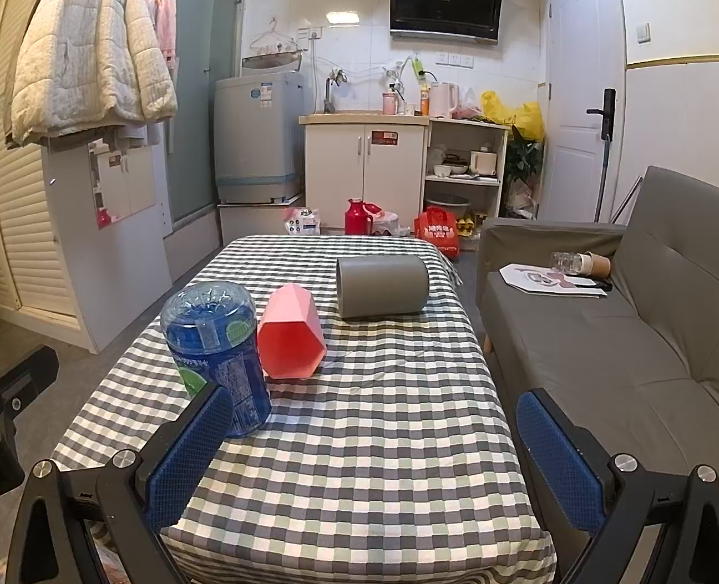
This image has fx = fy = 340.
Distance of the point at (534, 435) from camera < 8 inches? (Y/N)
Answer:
Y
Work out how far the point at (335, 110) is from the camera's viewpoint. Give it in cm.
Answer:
That's 205.7 centimetres.
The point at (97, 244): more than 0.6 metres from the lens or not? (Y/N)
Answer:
Y
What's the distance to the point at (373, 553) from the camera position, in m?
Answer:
I'd estimate 0.160 metres.
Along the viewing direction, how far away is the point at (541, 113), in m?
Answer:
Looks like 1.743 metres.
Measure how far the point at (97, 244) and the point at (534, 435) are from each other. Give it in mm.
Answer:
roughly 1434 millimetres
